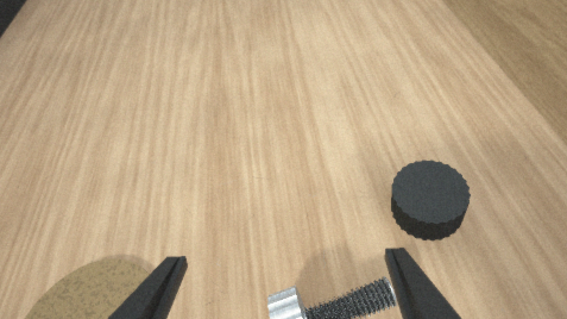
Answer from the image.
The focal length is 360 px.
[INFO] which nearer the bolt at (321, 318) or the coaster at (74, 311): bolt
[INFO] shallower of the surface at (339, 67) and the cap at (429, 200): cap at (429, 200)
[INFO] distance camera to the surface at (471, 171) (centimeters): 23.8
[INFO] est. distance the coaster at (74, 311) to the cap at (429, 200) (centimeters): 22.9
